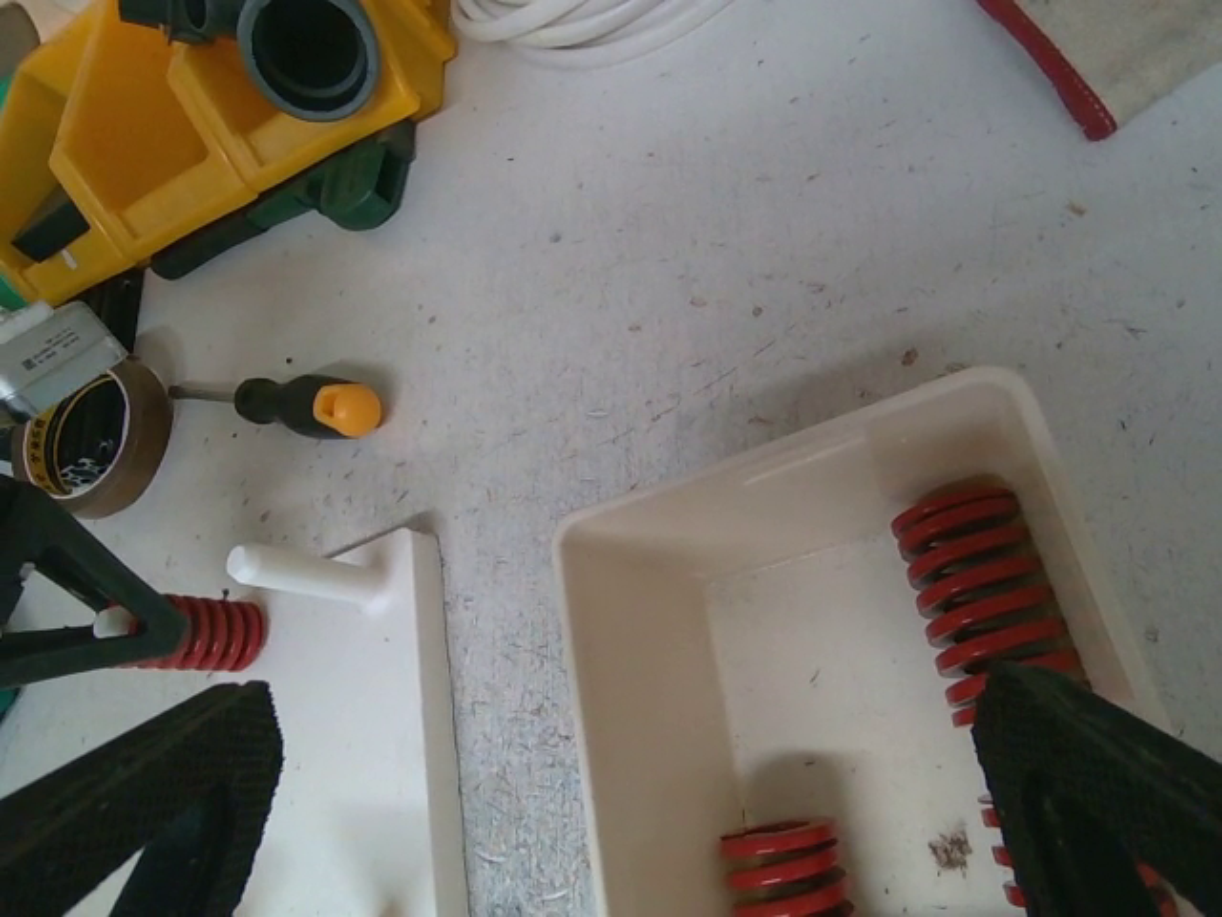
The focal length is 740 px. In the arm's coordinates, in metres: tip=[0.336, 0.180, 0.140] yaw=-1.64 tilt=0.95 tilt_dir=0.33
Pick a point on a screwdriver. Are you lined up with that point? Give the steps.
Screwdriver: pixel (306, 405)
Going straight down, the gripper lands at: (845, 729)
Error right in the picture: about -0.209 m
Error up in the picture: about 0.133 m
Picture right, in the arm's axes = (cos(yaw), sin(yaw)) = (cos(-1.64), sin(-1.64)) = (-0.069, -0.998)
Picture up, in the arm's axes = (-sin(yaw), cos(yaw)) = (0.998, -0.069)
Move = error right * picture right + error up * picture up = -0.209 * (-0.069, -0.998) + 0.133 * (0.998, -0.069) = (0.147, 0.199) m
Goal = tip + move = (0.336, 0.180) + (0.147, 0.199) = (0.483, 0.379) m
Distance to move = sqrt(0.147^2 + 0.199^2) = 0.247 m
Lined up (within 0.02 m)? 0.247 >= 0.02, so no
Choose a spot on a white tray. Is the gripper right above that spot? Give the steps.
White tray: pixel (650, 631)
Going straight down, the gripper lands at: (845, 729)
Error right in the picture: about -0.040 m
Error up in the picture: about 0.024 m
Picture right, in the arm's axes = (cos(yaw), sin(yaw)) = (cos(-1.64), sin(-1.64)) = (-0.069, -0.998)
Picture up, in the arm's axes = (-sin(yaw), cos(yaw)) = (0.998, -0.069)
Move = error right * picture right + error up * picture up = -0.040 * (-0.069, -0.998) + 0.024 * (0.998, -0.069) = (0.027, 0.038) m
Goal = tip + move = (0.336, 0.180) + (0.027, 0.038) = (0.363, 0.218) m
Distance to move = sqrt(0.027^2 + 0.038^2) = 0.047 m
Lined up (within 0.02 m)? 0.047 >= 0.02, so no
